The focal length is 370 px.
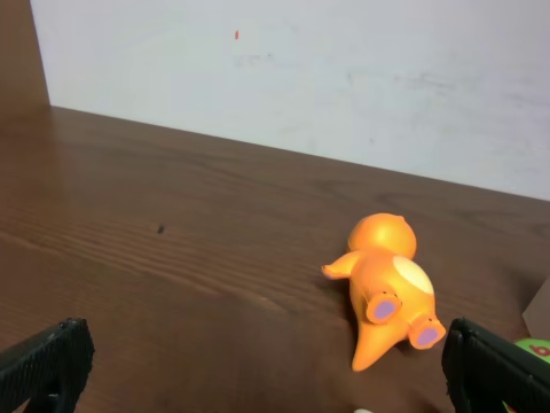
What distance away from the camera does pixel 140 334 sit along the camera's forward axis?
0.291 meters

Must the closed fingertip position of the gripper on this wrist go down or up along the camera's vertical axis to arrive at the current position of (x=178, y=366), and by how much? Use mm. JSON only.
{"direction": "down", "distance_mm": 84}

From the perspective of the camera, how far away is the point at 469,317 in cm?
35.4

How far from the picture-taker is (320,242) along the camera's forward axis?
1.394 feet

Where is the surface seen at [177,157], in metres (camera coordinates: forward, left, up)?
(0.565, 0.150, 0.074)

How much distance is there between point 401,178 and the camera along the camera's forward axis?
59.6 centimetres

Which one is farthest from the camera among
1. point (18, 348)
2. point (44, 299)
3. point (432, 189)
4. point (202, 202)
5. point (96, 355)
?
point (432, 189)

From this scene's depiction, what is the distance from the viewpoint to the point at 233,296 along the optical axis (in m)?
0.338

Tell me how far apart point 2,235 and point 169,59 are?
1.219 feet

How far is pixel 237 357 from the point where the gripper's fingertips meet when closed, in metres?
0.208

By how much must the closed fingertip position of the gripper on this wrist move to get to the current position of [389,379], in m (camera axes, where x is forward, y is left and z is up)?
(0.191, -0.091, -0.098)

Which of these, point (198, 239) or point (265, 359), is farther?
point (198, 239)

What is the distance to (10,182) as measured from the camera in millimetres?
450

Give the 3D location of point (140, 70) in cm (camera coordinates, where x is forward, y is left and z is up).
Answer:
(61.8, 22.7, 22.9)

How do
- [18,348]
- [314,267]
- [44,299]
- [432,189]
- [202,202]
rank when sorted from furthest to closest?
[432,189] > [202,202] > [314,267] > [44,299] > [18,348]

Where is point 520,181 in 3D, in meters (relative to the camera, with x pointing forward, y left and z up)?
(0.587, -0.381, 0.038)

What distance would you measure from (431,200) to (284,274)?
0.949ft

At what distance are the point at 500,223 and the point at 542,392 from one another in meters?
0.520

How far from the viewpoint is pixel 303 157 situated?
62.0 centimetres

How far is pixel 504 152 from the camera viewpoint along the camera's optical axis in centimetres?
57.0

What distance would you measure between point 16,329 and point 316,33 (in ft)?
1.657

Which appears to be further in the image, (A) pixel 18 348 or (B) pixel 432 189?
(B) pixel 432 189

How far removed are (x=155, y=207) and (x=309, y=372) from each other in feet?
0.877

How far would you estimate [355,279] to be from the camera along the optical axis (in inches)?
11.86

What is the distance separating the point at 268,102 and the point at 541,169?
429 mm

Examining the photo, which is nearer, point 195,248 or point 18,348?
point 18,348

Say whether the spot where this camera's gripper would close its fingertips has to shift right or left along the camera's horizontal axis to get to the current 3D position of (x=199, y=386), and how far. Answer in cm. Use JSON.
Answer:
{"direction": "left", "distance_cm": 4.9}
